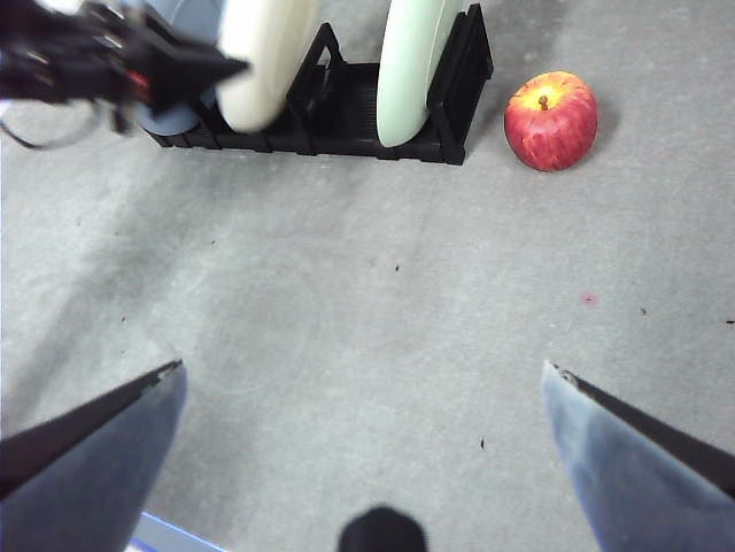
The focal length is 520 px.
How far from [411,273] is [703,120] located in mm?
264

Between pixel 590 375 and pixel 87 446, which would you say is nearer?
pixel 87 446

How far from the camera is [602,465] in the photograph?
10.7 centimetres

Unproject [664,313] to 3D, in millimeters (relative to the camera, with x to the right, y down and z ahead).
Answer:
(200, 27, 363)

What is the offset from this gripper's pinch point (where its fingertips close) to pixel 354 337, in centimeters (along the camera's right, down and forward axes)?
(-1.9, 2.8, 30.6)

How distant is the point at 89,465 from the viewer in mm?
89

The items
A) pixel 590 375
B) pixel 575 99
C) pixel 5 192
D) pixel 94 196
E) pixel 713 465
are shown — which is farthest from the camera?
pixel 5 192

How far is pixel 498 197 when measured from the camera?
0.453m

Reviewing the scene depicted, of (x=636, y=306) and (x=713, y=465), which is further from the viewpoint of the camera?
(x=636, y=306)

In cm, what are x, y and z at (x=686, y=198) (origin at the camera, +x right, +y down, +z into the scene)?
(23.4, -5.7, 39.4)

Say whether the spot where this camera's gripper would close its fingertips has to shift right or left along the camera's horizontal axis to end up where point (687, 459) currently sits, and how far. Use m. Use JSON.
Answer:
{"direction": "right", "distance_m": 0.053}

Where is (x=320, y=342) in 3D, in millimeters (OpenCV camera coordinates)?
(-48, 59, 448)

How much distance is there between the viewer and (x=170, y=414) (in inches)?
4.60

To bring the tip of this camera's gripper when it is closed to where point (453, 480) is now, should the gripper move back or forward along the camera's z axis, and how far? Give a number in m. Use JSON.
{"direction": "forward", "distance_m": 0.229}

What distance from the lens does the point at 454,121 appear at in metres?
0.455

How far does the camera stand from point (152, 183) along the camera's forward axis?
2.079 ft

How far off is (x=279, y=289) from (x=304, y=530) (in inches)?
8.21

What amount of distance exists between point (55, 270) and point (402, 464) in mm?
491

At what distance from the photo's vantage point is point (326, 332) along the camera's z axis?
451 mm

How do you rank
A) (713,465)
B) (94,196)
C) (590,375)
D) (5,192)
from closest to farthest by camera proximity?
(713,465), (590,375), (94,196), (5,192)

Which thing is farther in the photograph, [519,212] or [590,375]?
[519,212]

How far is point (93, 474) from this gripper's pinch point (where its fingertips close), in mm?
66

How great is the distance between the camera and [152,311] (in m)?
0.535

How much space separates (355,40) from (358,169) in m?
0.199

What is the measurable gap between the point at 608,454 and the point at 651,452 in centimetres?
1.4

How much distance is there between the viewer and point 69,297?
59.1 centimetres

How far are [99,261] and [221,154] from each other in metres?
0.187
